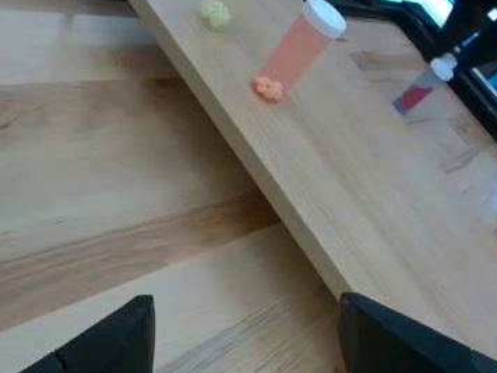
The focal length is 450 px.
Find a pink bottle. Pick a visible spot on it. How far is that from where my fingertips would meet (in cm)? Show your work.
Where the fingertips would meet: at (247, 315), depth ≈ 11.0 cm
Pink bottle: at (320, 24), depth ≈ 25.0 cm
Ahead = object depth - fingertip depth = 25.0 - 11.0 = 14.0 cm
Right of the fingertips ≈ 5.4 cm
Down from the fingertips ≈ -13.7 cm
Total distance = sqrt(ahead^2 + right^2 + down^2) = sqrt(14.0^2 + 5.4^2 + (-13.7)^2) = 20.3 cm
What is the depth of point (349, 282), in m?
0.240
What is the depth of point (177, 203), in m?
0.273
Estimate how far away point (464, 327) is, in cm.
27.1
